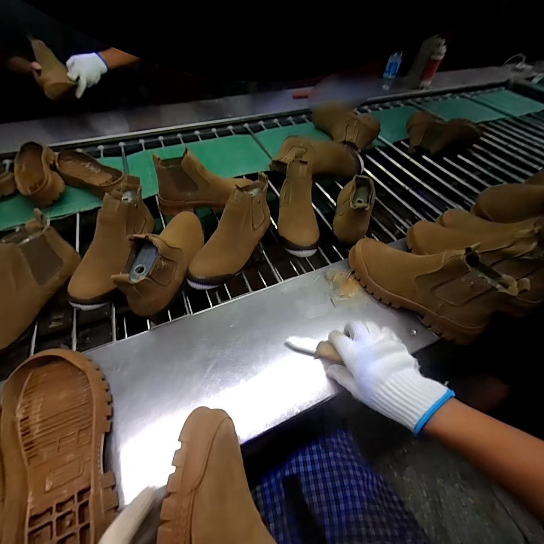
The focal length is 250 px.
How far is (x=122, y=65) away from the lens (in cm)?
117.8

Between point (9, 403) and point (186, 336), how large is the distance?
25.3cm

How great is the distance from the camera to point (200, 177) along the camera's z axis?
2.165ft

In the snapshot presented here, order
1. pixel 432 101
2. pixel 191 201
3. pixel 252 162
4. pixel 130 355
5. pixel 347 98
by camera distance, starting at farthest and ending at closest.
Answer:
pixel 347 98 → pixel 432 101 → pixel 252 162 → pixel 191 201 → pixel 130 355

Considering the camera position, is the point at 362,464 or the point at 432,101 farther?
the point at 432,101

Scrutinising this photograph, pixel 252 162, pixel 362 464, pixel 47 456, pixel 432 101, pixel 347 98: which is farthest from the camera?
pixel 347 98

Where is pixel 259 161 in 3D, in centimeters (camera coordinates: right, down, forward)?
(-4.5, -39.1, 90.4)

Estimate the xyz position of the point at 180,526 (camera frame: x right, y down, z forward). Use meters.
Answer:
(-0.086, 0.240, 0.241)

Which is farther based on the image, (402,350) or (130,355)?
(130,355)

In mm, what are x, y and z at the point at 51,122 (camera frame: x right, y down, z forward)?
(-978, -663, 1132)

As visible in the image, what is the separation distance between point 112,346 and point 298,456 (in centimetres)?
40.7

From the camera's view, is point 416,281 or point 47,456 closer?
point 47,456

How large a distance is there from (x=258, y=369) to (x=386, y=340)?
21.0 centimetres

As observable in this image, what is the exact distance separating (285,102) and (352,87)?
29.43 inches

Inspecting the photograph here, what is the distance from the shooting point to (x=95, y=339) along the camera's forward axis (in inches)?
29.19

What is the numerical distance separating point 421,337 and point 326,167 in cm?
61.1

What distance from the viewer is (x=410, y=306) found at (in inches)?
19.50

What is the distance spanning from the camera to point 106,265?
0.534m

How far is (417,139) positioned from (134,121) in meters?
1.292

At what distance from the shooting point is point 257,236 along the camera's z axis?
0.620 metres

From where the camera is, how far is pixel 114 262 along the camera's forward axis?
1.780ft

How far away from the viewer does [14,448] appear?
337 millimetres

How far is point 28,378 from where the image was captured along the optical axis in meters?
0.406
